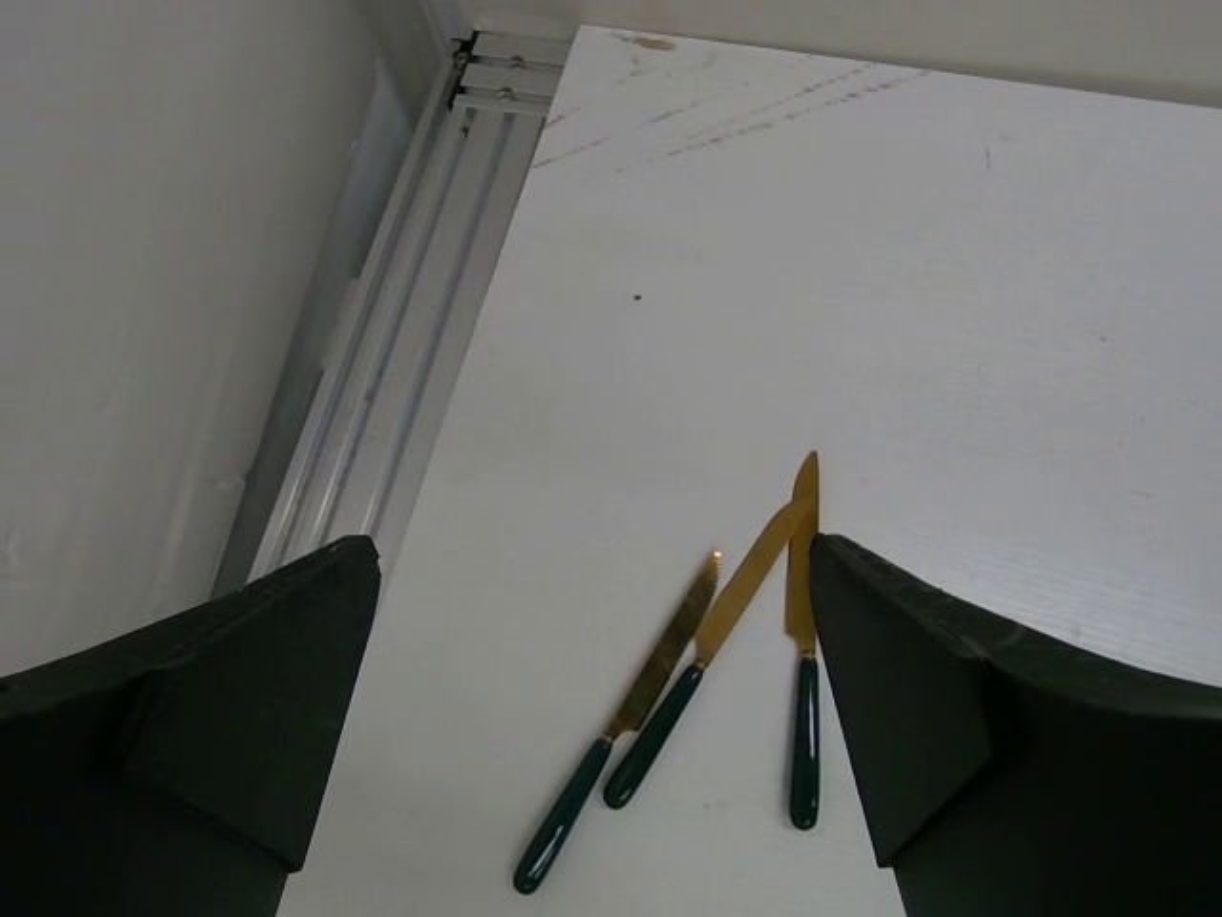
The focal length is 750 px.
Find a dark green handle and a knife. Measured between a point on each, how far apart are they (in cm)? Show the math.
Dark green handle: pixel (625, 778), depth ≈ 37.4 cm
Knife: pixel (804, 682), depth ≈ 38.4 cm
Gap across the image ≈ 10.3 cm
Depth gap = 38.4 − 37.4 = 1.0 cm
Straight-line distance = √(gap across the image² + depth gap²) = √(10.3² + 1.0²) = 10.3 cm
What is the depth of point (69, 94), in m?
0.32
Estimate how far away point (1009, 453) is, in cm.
41.8
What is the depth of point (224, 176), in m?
0.43
